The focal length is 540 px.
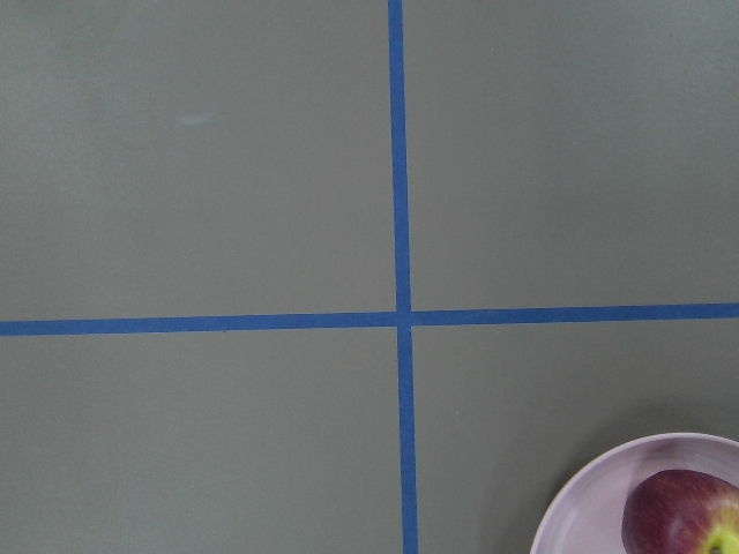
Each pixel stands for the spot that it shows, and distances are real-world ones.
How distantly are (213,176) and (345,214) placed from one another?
97 millimetres

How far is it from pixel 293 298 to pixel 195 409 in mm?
102

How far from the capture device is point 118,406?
37.1 cm

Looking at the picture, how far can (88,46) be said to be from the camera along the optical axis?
38.3 centimetres

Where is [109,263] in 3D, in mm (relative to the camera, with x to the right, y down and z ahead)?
(-183, -11, 376)

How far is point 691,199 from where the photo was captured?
1.211 ft

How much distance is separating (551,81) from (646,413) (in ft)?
0.782

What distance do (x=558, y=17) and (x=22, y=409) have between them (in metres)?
0.465

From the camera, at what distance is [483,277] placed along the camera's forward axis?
14.57 inches

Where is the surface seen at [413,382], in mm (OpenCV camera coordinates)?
(30, 71, 368)

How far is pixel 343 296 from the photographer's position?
0.371m

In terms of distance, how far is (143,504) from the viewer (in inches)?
14.48

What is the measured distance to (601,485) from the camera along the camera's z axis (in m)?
0.350

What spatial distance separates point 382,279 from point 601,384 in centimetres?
16.5

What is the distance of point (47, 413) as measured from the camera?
372 mm

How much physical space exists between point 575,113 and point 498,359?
180 mm

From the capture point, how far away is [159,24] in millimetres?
383

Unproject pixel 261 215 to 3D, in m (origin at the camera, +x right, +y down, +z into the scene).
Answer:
(-0.076, -0.045, 0.375)
